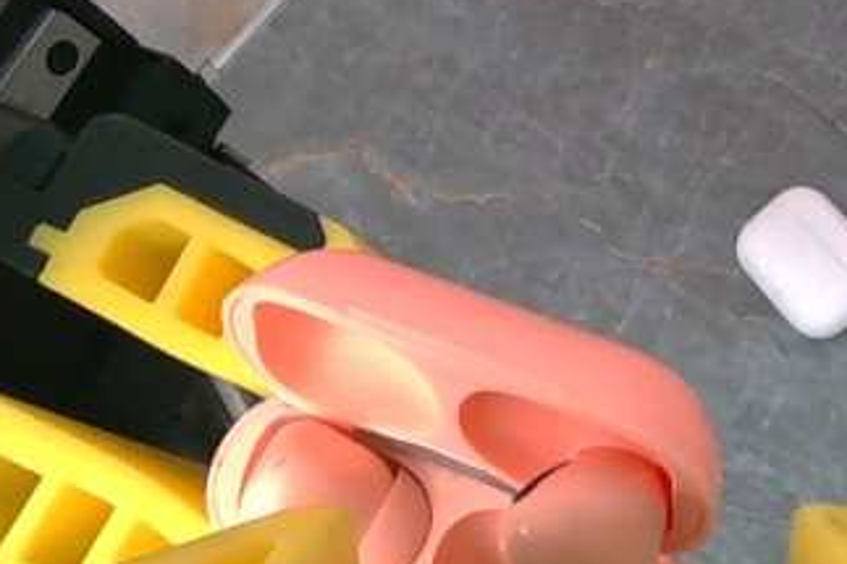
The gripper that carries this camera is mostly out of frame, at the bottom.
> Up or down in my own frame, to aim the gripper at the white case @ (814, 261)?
Down.
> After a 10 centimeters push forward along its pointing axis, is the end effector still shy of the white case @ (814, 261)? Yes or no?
Yes.
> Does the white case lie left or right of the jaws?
right
